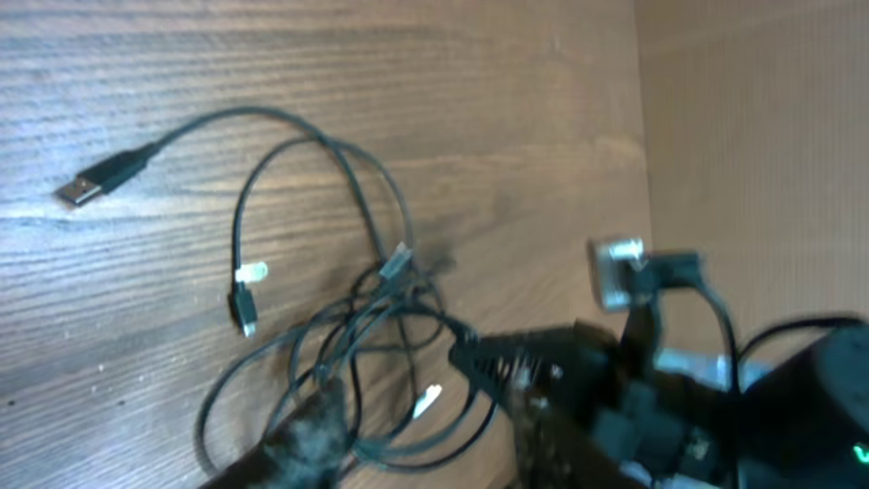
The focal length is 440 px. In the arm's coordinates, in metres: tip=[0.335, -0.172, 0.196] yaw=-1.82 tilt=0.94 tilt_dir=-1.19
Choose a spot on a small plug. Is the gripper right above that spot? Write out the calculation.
Small plug: pixel (242, 304)
Going straight down, the gripper lands at: (146, 317)
Gap right in the picture ≈ 0.050 m
Gap up in the picture ≈ 0.003 m
Picture right, in the arm's axes = (cos(yaw), sin(yaw)) = (cos(-1.82), sin(-1.82)) = (-0.247, -0.969)
Picture up, in the arm's axes = (-sin(yaw), cos(yaw)) = (0.969, -0.247)
Move = gap right * picture right + gap up * picture up = 0.050 * (-0.247, -0.969) + 0.003 * (0.969, -0.247) = (-0.009, -0.049) m
New position = tip + move = (0.335, -0.172) + (-0.009, -0.049) = (0.326, -0.221) m
Distance to move = sqrt((-0.009)^2 + (-0.049)^2) = 0.050 m
Lined up (within 0.02 m)? 0.050 >= 0.02, so no
